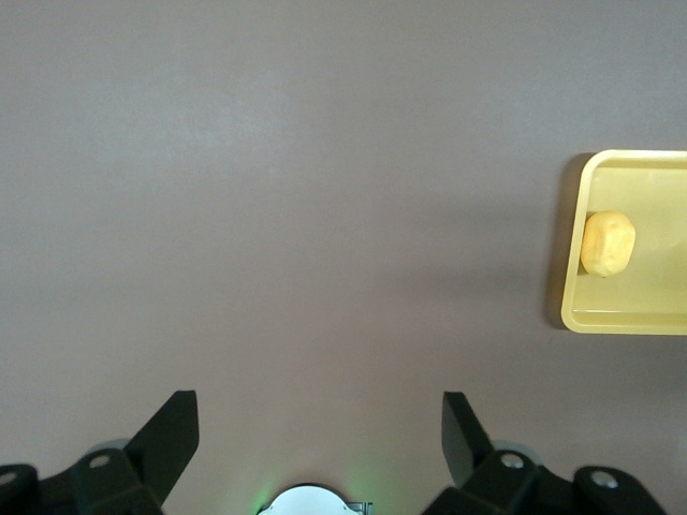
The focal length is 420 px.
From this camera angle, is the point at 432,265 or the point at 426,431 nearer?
the point at 432,265

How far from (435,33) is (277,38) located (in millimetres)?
210

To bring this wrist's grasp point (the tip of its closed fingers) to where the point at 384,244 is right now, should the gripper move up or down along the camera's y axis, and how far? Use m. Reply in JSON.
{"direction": "up", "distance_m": 0.089}

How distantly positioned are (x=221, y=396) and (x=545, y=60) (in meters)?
0.691

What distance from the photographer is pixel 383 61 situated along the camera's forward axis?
1.827 ft

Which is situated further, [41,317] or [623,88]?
[41,317]

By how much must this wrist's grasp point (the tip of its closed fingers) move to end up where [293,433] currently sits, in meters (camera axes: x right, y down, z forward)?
(-0.078, 0.225, 0.528)

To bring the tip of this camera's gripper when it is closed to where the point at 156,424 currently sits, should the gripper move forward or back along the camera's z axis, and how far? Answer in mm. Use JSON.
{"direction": "back", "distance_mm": 41}

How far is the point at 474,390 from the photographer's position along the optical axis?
0.663 metres

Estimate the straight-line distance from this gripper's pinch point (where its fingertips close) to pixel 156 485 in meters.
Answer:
0.063

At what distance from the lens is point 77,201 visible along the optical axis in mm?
614

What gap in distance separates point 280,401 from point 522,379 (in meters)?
0.389

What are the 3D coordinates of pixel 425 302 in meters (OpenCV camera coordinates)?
(0.120, 0.061, 0.632)

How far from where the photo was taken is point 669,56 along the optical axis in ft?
1.785

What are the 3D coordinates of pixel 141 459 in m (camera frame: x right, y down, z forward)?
(-0.057, 0.054, 0.114)

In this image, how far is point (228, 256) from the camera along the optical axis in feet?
2.052

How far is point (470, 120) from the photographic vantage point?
571 millimetres

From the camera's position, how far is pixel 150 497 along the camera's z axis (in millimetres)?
85

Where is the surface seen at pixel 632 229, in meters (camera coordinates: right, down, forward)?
(0.391, -0.045, 0.563)

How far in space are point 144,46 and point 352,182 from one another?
338 millimetres

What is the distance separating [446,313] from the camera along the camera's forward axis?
63.5cm

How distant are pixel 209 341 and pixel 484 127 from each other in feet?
1.709

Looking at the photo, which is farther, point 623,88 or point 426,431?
point 426,431

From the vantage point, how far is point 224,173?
0.597m

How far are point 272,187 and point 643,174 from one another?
526 mm
